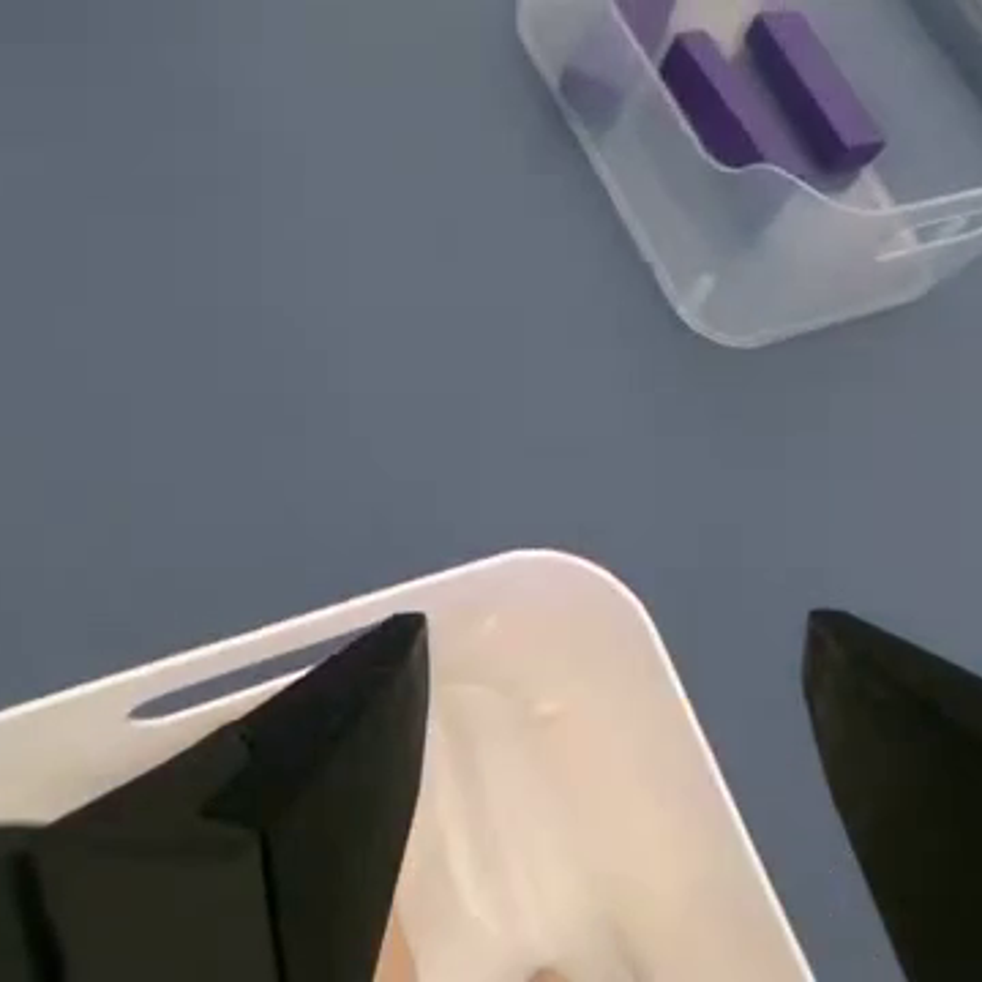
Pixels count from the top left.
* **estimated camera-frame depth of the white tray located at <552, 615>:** 19.0 centimetres
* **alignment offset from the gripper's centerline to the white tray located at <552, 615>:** 0.5 centimetres left, 3.5 centimetres down
